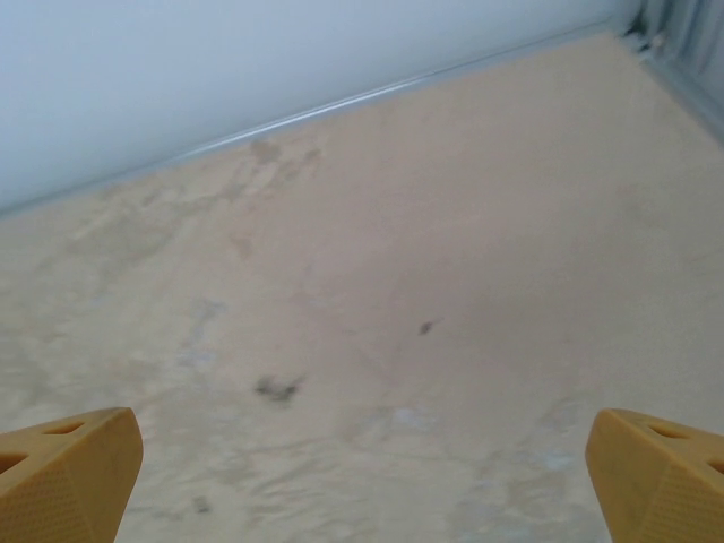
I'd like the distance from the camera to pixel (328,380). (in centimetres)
27.2 centimetres.
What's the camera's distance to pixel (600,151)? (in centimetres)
31.8 centimetres.
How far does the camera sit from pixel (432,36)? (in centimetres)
47.9 centimetres.
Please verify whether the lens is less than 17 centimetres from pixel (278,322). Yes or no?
No.
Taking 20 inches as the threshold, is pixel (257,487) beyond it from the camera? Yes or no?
No.
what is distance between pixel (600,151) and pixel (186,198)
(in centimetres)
35.2 centimetres.
